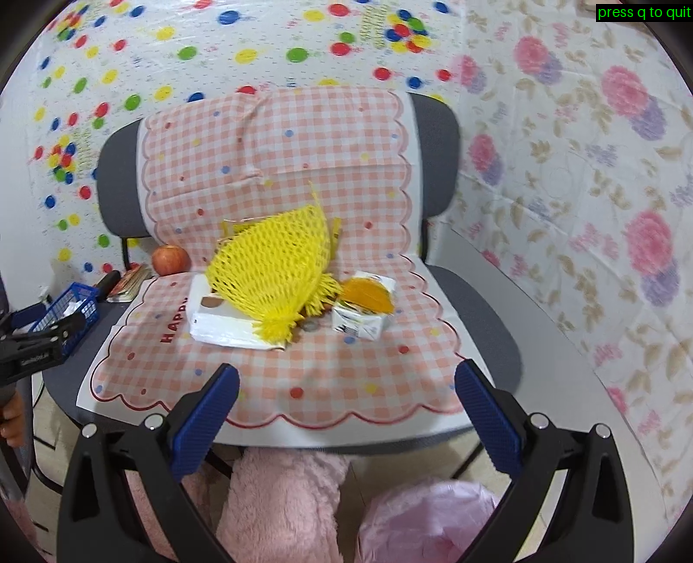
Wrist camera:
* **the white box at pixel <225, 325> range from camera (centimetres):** 31.2
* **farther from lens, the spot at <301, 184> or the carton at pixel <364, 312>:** spot at <301, 184>
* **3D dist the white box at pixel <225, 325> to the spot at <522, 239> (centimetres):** 63.4
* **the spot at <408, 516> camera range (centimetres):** 32.7
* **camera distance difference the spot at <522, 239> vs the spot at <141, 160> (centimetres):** 13.8
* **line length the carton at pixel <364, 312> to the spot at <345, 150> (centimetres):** 30.3
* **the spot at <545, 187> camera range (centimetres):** 42.3
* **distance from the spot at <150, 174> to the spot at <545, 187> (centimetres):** 83.8
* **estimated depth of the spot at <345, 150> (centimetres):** 44.3
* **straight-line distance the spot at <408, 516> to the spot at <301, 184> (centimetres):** 62.5
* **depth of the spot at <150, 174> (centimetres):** 40.4
